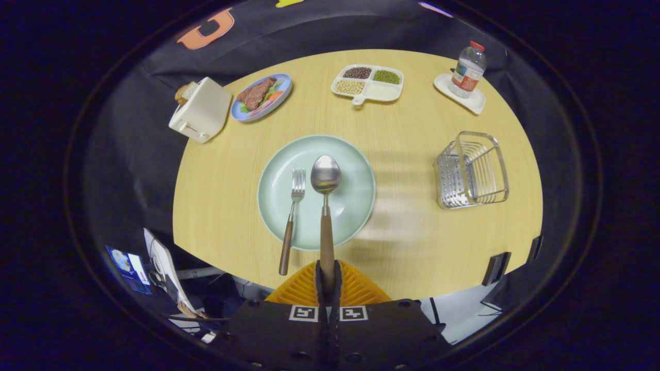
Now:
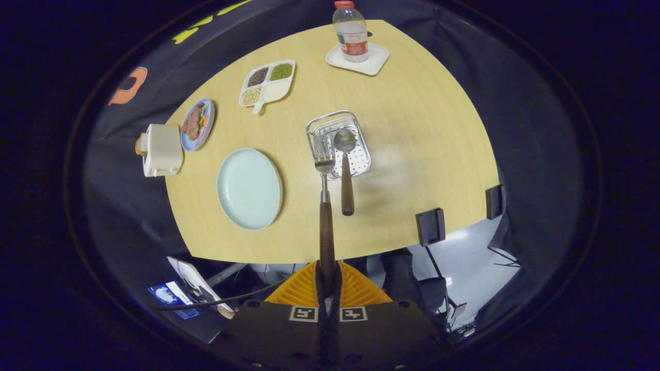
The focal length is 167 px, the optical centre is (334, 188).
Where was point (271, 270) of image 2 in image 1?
[253, 286]
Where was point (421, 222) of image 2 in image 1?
[494, 262]
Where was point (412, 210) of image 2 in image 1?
[486, 250]
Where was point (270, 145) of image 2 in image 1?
[364, 144]
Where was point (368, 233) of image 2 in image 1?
[443, 272]
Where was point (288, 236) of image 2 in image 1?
hidden
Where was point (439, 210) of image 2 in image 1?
[505, 251]
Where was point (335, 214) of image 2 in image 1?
[420, 246]
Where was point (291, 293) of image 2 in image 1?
on the gripper
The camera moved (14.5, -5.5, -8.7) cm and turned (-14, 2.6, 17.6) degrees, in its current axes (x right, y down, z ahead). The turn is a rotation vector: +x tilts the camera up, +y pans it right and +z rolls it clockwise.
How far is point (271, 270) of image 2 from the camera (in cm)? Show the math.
Same point in image 1: (253, 286)
Lens distortion: too large to triangulate
Estimated depth ~ 129.6 cm
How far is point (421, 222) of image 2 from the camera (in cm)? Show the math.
Same point in image 1: (494, 262)
Lens distortion: too large to triangulate
Estimated depth ~ 28.6 cm
